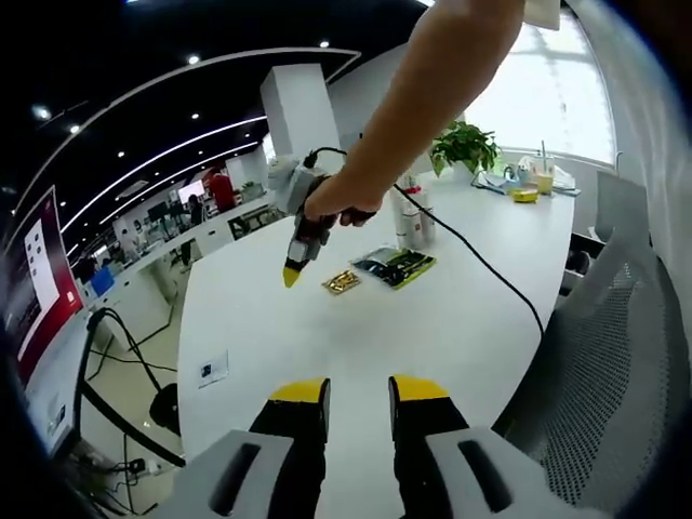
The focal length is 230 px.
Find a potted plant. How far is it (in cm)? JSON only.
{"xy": [465, 145], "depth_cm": 86.3}
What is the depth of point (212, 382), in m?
0.262
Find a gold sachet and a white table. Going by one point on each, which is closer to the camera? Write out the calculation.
Gold sachet: pixel (343, 282), depth: about 43.7 cm
White table: pixel (324, 335), depth: about 31.9 cm
Comparison: 31.9 < 43.7
Answer: white table
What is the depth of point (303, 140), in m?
2.454
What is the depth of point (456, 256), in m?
0.430
